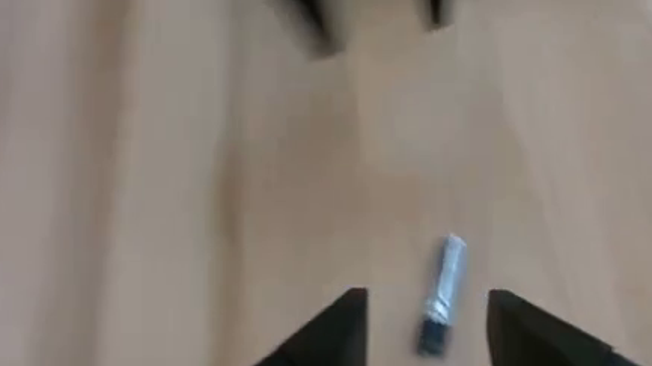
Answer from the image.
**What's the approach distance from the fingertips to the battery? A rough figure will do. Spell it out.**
Sixty-four millimetres.

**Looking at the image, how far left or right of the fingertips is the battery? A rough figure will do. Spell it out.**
Right eleven millimetres.

